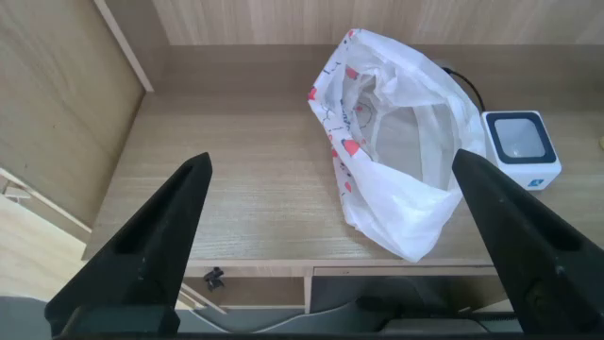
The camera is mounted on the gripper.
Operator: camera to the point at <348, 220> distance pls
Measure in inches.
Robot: 16.9 inches
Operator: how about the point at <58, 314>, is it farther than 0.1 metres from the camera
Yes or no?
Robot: no
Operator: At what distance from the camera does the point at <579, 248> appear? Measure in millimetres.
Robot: 77 millimetres
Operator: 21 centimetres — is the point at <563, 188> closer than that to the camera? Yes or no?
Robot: no
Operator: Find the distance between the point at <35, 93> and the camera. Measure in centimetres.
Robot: 37.1 centimetres
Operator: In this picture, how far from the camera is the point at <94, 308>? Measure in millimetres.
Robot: 64 millimetres
